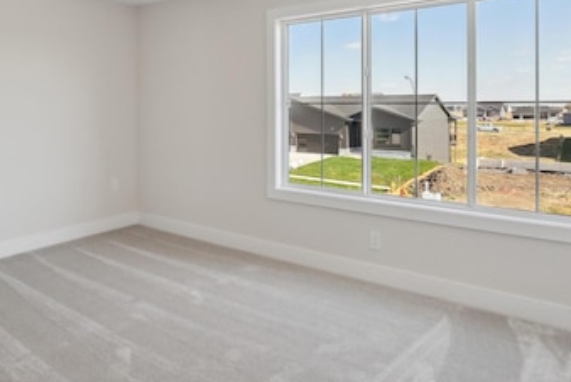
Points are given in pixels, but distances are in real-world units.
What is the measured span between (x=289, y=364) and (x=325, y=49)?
2528 mm

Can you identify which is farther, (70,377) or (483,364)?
(483,364)

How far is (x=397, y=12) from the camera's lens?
12.0 ft

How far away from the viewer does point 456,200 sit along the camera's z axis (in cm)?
365

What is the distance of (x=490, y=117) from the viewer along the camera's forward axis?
136 inches

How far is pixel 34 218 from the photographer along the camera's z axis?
13.4 feet

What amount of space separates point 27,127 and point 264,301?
258 cm

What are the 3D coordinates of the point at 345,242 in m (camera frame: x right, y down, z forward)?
(0.43, 0.38, 3.97)

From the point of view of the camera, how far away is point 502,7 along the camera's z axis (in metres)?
3.33

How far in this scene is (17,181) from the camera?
3880mm

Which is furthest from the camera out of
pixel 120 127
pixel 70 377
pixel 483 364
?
pixel 120 127

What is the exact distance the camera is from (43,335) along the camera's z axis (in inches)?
103

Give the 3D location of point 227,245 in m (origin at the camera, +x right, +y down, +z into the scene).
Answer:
(-0.59, 0.51, 4.56)

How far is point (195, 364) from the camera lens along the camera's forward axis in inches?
99.1

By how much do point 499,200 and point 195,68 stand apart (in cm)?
279

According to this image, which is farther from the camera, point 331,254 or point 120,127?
point 120,127

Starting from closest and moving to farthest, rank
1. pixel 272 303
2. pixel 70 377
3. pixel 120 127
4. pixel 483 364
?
1. pixel 70 377
2. pixel 483 364
3. pixel 272 303
4. pixel 120 127

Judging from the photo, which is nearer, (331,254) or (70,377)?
(70,377)

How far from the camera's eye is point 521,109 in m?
3.38

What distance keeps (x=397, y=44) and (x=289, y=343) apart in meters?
2.31

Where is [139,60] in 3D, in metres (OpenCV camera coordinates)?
(-1.63, -1.46, 4.92)

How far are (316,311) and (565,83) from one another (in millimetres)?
2087

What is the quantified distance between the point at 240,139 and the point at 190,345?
215 cm
